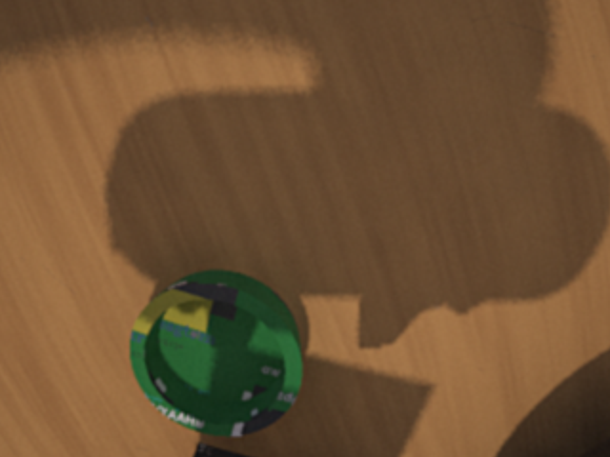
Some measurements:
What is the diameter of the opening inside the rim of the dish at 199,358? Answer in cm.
4.1
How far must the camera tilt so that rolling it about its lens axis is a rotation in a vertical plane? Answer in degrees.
74
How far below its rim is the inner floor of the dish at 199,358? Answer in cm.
1.1
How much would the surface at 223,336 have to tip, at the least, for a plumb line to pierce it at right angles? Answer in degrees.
0
